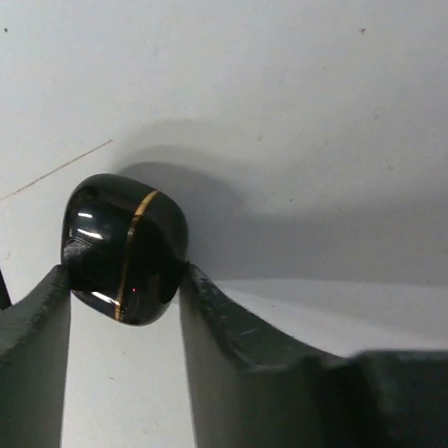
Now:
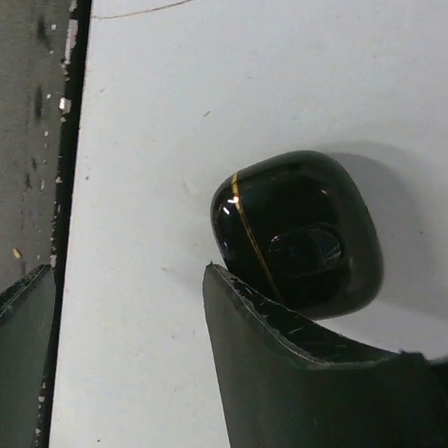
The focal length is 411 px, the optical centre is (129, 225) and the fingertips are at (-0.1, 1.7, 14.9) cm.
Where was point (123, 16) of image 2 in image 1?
[0, 200]
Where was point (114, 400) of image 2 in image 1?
out of view
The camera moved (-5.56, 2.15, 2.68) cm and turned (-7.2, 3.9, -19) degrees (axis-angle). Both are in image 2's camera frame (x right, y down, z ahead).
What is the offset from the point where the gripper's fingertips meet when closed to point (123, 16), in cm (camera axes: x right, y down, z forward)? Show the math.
In image 1: (0, 200)
Lens distortion: small
With the camera's turn undone = (0, 200) rotated by (7.2, -3.9, 19) degrees = (-10, 100)
Parallax in x = -10 − 123 = -133 px
Pixels from centre = -10 − 129 = -139 px
Depth = (focal length × move right − pixels from centre × move ahead) / parallax = (411 × (-5.56) − (-139) × 2.68) / (-133) = (-2285.16 − (-372.52)) / (-133) = -1912.64 / (-133) = 14.4 cm
Right of the camera = (x − centre x) × depth / focal length = (123 − 129) × 14.4 / 411 = -0.2 cm
Down from the camera = (y − centre y) × depth / focal length = (16 − 225) × 14.4 / 411 = -7.3 cm
Offset = (right, down, depth) − fingertips = (-0.2, -7.3, 14.4) − (-0.1, 1.7, 14.9) = (-0.1, -9.0, -0.5) cm
Between the fingers? no
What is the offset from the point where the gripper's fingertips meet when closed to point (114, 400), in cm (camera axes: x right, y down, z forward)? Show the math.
In image 1: out of view, so can't triangulate
Estimated depth ≈ 21.9 cm
Right of the camera = (x − centre x) × depth / focal length = (114 − 129) × 21.9 / 411 = -0.8 cm
Down from the camera = (y − centre y) × depth / focal length = (400 − 225) × 21.9 / 411 = 9.3 cm
Offset = (right, down, depth) − fingertips = (-0.8, 9.3, 21.9) − (-0.1, 1.7, 14.9) = (-0.7, 7.6, 7.0) cm
Between the fingers? no
